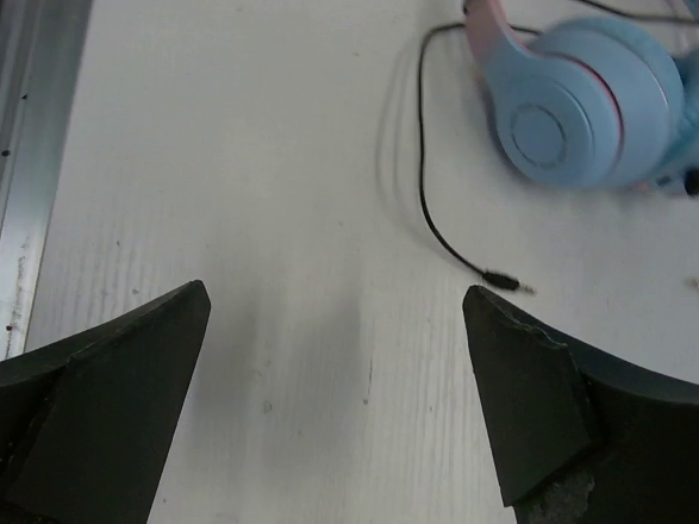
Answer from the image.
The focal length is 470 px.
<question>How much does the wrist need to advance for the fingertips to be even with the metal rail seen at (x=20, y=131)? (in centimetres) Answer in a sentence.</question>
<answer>Moving straight along its axis, the tool tip reaches the level of the metal rail seen at (x=20, y=131) after 8.9 cm.</answer>
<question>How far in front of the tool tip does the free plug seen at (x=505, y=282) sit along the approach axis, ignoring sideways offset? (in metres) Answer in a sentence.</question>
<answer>Counting only the direction the gripper points, the free plug seen at (x=505, y=282) is ahead of the jaw tips by 0.065 m.</answer>
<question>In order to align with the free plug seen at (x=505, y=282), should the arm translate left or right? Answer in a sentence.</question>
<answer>To grasp the free plug seen at (x=505, y=282), the jaws have to slide right.</answer>
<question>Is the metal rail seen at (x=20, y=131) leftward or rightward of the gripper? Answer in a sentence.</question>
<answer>To center on the metal rail seen at (x=20, y=131), the arm must translate left.</answer>
